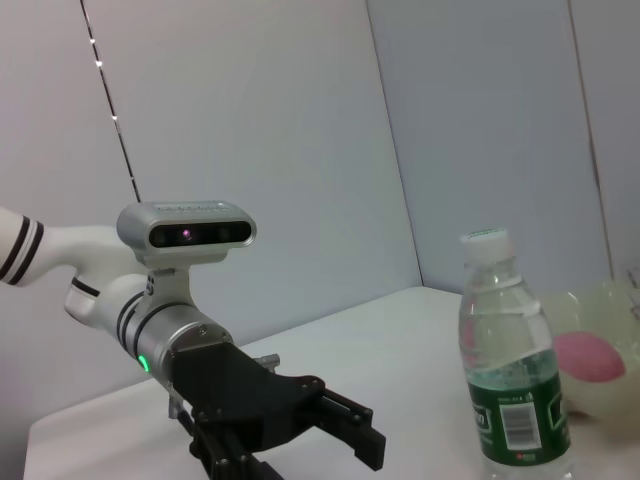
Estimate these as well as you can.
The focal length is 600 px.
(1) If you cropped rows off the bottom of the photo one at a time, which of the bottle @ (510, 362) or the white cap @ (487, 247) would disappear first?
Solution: the bottle
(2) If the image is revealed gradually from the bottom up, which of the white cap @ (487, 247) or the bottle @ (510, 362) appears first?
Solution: the bottle
